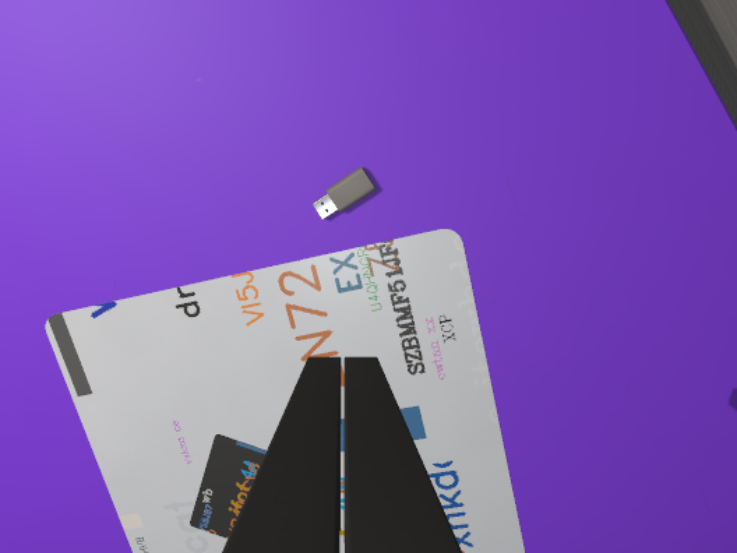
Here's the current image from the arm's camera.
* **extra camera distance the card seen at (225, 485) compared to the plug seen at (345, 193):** 7.2cm
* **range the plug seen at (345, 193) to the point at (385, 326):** 9.4cm
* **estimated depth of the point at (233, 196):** 33.9cm
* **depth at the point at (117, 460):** 40.0cm
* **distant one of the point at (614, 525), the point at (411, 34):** the point at (614, 525)
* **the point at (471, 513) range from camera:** 39.7cm
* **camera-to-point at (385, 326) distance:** 35.9cm
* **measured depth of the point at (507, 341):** 35.9cm
